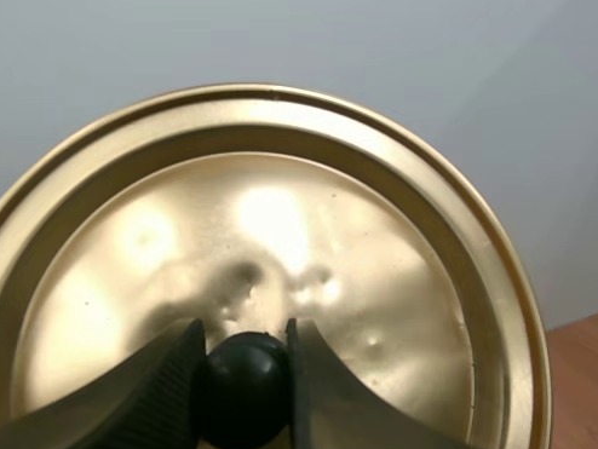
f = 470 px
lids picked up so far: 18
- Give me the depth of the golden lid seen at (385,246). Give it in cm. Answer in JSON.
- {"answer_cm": 15.4}
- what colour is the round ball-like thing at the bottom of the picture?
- black
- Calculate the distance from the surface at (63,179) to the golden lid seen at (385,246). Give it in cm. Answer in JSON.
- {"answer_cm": 10.3}
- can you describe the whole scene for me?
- a round, shiny metal object with a raised rim fills most of the view, with some dents and bright reflections on its surface. a dark rounded thing sits at the bottom between what look like gripper fingers. behind it is a plain pale grey surface, with a bit of reddish brown at the lower right.
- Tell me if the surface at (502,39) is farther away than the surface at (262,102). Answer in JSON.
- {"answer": true}
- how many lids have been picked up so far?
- 18 lids
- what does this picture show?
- a close-up of a dented, gold-toned round metal object, with a dark rounded piece between the gripper fingers at the bottom.
